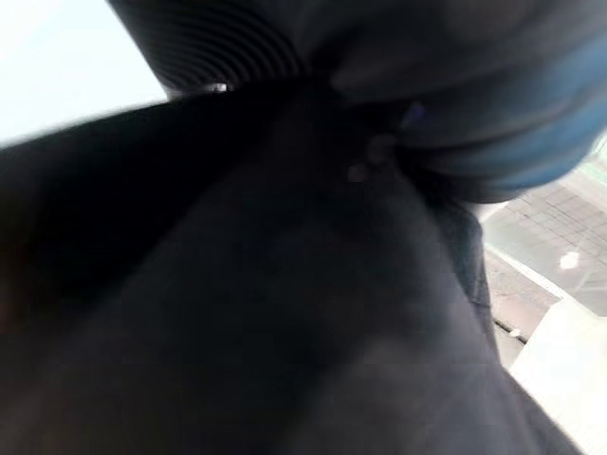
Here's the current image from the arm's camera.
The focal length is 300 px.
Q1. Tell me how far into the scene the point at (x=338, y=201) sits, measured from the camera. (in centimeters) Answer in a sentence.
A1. The camera is separated from the point at (x=338, y=201) by 6.8 centimeters.

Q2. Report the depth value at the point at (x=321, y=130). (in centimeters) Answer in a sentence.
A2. From the lens, the point at (x=321, y=130) is about 7.2 centimeters away.

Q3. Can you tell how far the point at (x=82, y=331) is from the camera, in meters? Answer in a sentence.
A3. The camera sees the point at (x=82, y=331) at a depth of 0.059 meters.

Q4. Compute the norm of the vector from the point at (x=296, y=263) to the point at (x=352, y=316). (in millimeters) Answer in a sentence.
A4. From the point at (x=296, y=263) to the point at (x=352, y=316) it is 16 millimeters.

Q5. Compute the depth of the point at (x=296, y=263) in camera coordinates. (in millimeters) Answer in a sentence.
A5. From the viewpoint of this photo, the point at (x=296, y=263) is 62 millimeters away.

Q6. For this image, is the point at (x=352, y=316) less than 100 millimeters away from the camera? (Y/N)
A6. Y

